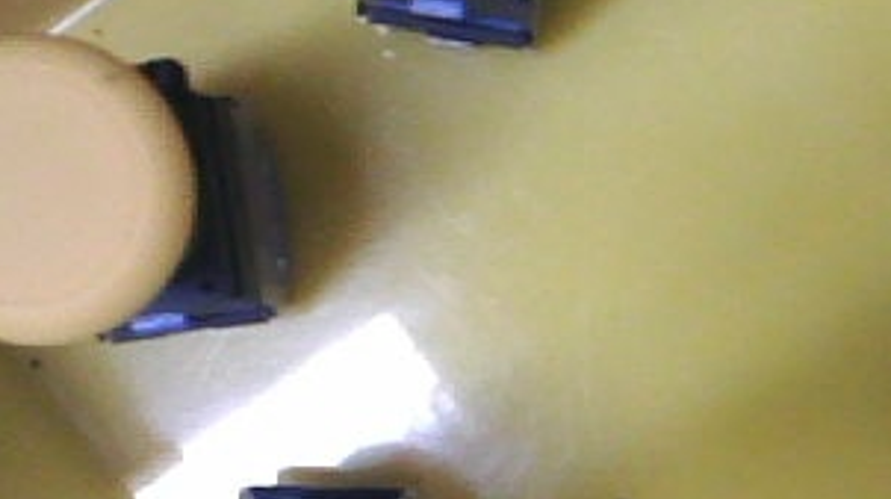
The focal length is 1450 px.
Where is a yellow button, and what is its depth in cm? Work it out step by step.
Pixel: (36, 178)
Edge pixels: (36, 36), (36, 343)
Span in pixels = 343 − 36 = 307 px
True span ≈ 3.8 cm
Distance from the camera = focal length × true span ÷ span in pixels = 1450 × 3.8 ÷ 307 = 17.9 cm
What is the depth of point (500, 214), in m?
0.26
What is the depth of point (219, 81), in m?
0.26
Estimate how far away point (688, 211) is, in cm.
26.2
